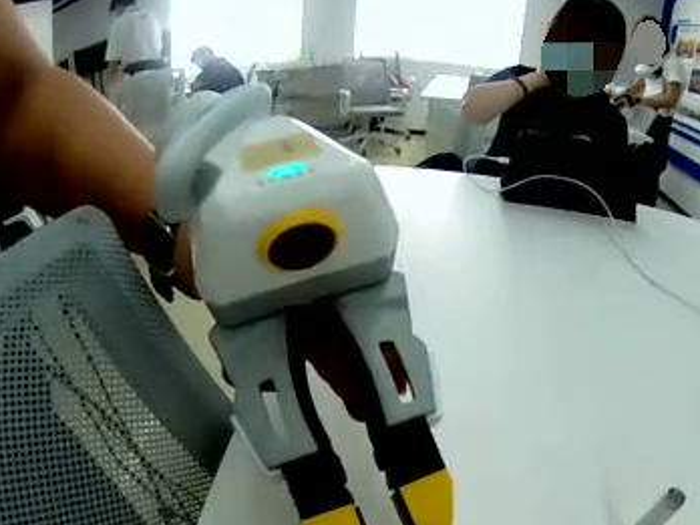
How much distance separates the camera from the spot at x=236, y=131 (meters)?

Roughly 0.15 m from the viewpoint.

How much distance separates the camera from the spot at x=425, y=41 (meters)?

Roughly 3.99 m from the viewpoint.

How much distance separates the camera from the spot at x=266, y=280 (meters)?

Roughly 0.15 m from the viewpoint.

How much distance separates the camera from the spot at x=188, y=25 (meters)?

Roughly 4.18 m from the viewpoint.

How much distance separates the camera from the spot at x=282, y=53 (meters)?

Roughly 4.30 m from the viewpoint.

How much distance separates the camera from the spot at x=403, y=294 (meters)?

Roughly 0.18 m from the viewpoint.

How far away from the viewer does the spot at x=385, y=131 sit (meters)?

About 4.31 m from the camera.

